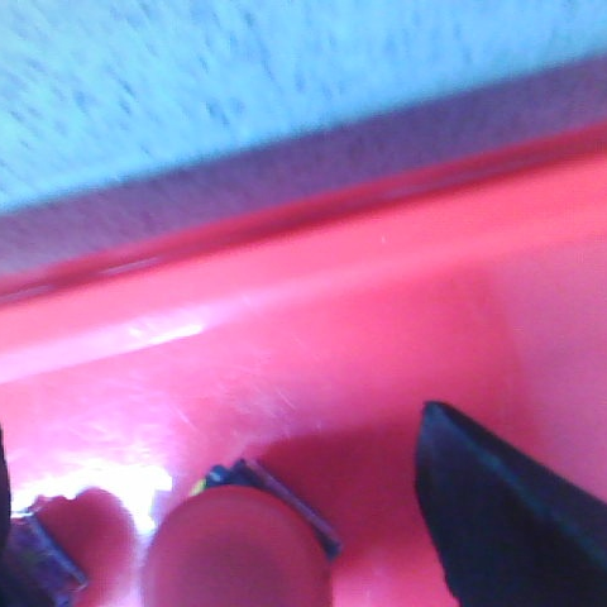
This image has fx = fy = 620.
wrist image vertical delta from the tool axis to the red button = down by 0.01 m
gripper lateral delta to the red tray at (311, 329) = right by 0.03 m
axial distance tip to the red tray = 0.08 m
